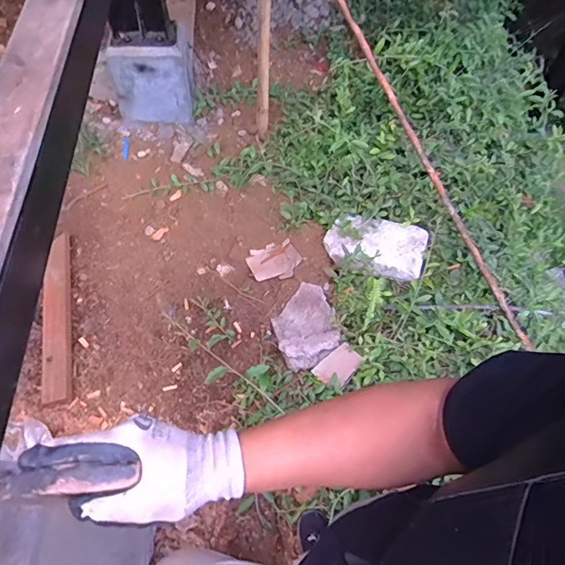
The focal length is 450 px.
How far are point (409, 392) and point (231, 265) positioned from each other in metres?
1.23

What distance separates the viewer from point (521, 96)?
2026 millimetres

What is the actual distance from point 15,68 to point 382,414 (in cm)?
76.5

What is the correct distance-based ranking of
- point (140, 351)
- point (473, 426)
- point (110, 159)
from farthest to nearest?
point (110, 159) > point (140, 351) > point (473, 426)

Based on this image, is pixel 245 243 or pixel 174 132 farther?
pixel 174 132

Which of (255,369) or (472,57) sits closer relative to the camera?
(255,369)

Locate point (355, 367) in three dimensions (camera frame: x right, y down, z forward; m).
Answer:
(0.213, 0.248, 1.295)

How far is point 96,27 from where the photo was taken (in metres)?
1.57

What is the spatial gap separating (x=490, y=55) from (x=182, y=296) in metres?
1.74

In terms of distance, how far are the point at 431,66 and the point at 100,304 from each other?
1.62 meters

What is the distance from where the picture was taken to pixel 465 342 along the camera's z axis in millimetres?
1333

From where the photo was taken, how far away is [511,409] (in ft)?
1.17

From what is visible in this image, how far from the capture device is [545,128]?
2031 millimetres

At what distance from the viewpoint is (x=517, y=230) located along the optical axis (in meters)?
1.75

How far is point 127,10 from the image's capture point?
1.63m

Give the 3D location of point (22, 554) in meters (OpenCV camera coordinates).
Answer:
(-0.320, 0.336, 0.551)

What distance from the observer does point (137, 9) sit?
1.65 m

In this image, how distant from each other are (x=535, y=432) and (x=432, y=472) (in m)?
0.09

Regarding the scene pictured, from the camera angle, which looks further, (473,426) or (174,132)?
(174,132)

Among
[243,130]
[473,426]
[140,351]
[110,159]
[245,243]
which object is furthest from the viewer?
[243,130]

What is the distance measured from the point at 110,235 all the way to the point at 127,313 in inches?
14.21

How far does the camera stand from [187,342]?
142.0 cm

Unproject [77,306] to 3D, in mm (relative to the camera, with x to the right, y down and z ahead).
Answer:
(-670, 79, 1461)
